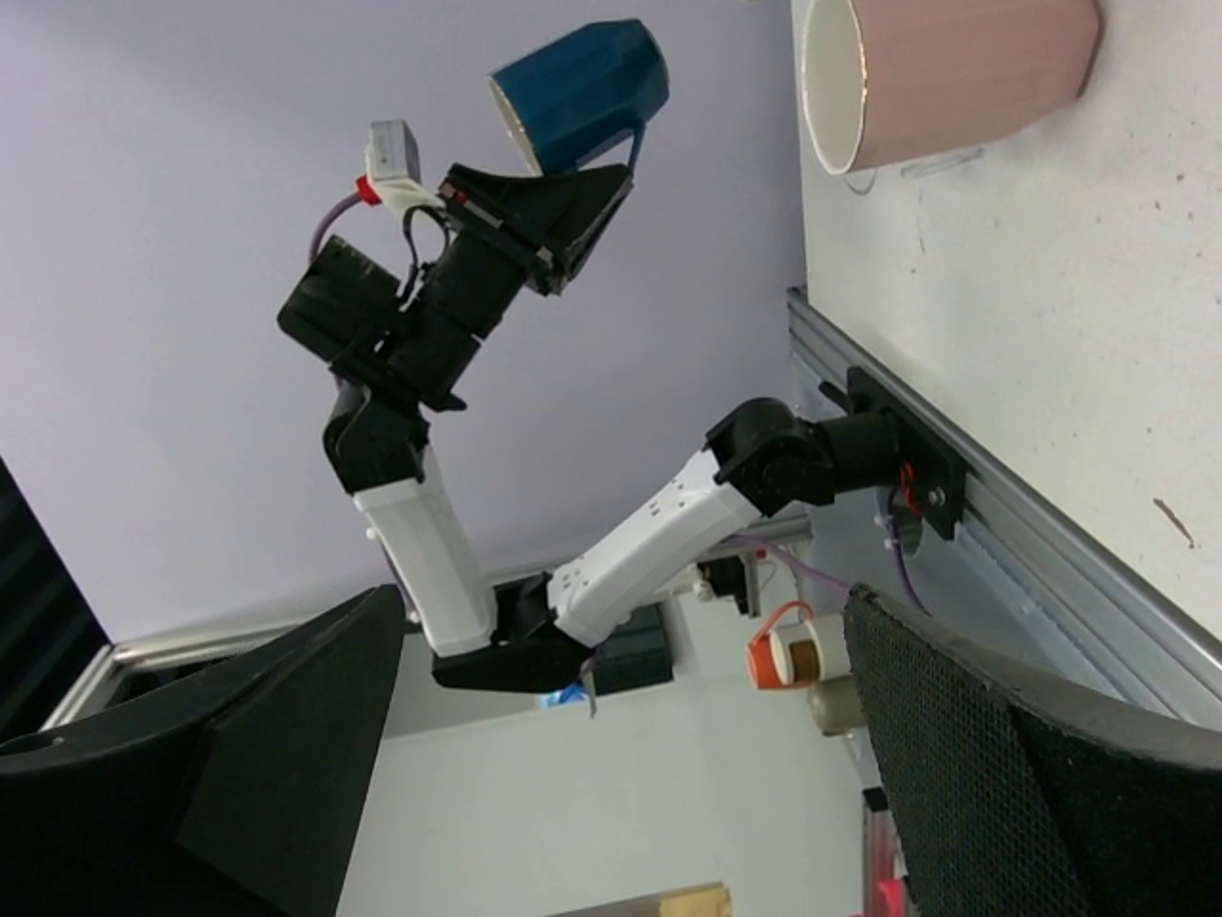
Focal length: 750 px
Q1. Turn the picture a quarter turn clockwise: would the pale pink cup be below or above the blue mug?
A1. Below

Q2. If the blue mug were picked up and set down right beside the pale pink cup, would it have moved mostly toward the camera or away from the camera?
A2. Toward the camera

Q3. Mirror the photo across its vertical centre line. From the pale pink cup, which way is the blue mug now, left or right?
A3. Right

